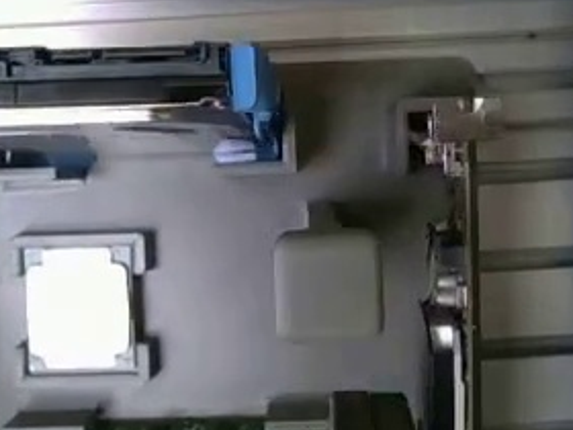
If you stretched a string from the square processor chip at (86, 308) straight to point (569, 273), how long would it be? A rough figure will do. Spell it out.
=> twenty-one centimetres
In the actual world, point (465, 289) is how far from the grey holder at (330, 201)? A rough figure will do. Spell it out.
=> nine centimetres
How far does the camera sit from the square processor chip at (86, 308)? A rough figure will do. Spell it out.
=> thirty-four centimetres
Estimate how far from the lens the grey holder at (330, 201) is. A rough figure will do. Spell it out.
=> thirty-five centimetres
